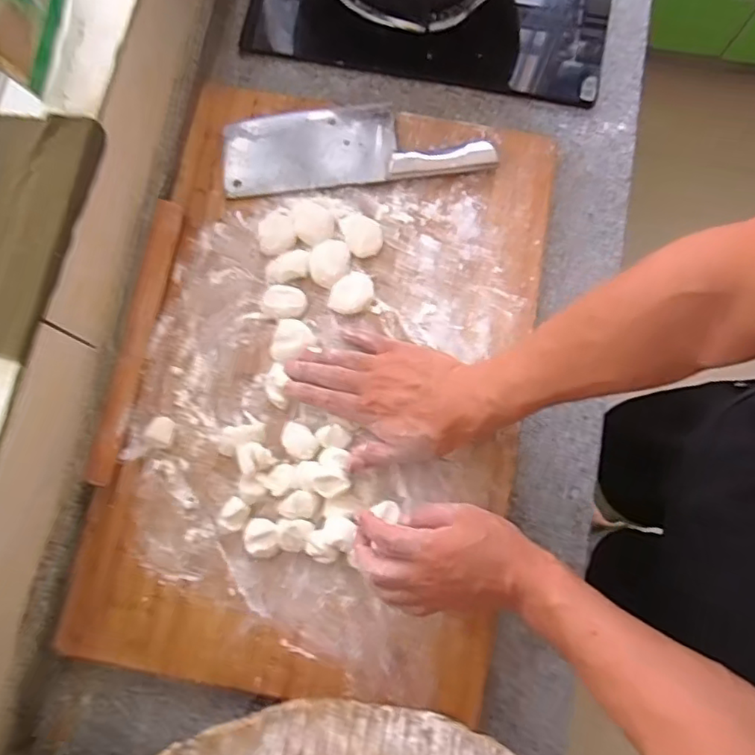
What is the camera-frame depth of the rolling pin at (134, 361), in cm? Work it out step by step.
Edge pixels: (174, 202), (98, 486)
Physical size parallel to the image plane ~ 28.8 cm
Apparent size = sqrt((174 - 98)**2 + (486 - 202)**2) = 294 px
Focal length ~ 580 px
Distance from the camera = focal length * physical size / apparent size = 580 * 28.8 / 294 = 56.8 cm
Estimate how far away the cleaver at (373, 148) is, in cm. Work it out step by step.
Edge pixels: (223, 177), (494, 145)
Physical size parallel to the image plane ~ 28.7 cm
Apparent size = sqrt((494 - 223)**2 + (177 - 145)**2) = 273 px
Distance from the camera = focal length * physical size / apparent size = 580 * 28.7 / 273 = 61.0 cm
